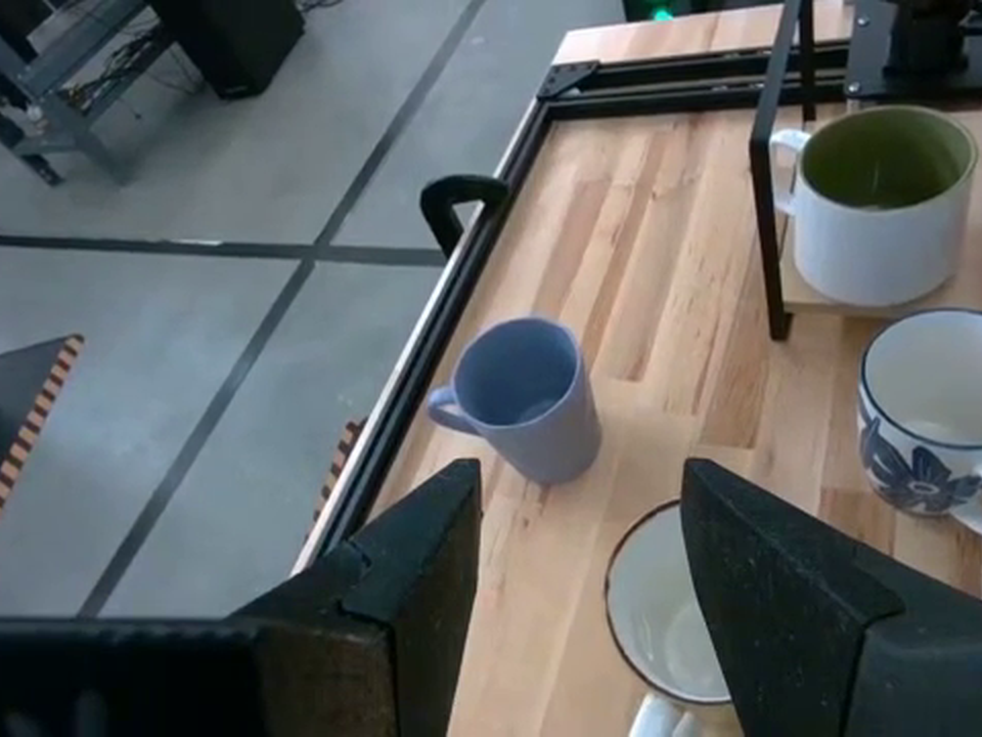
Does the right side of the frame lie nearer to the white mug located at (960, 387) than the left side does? Yes.
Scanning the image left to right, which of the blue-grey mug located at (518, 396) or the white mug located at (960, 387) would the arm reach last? The white mug.
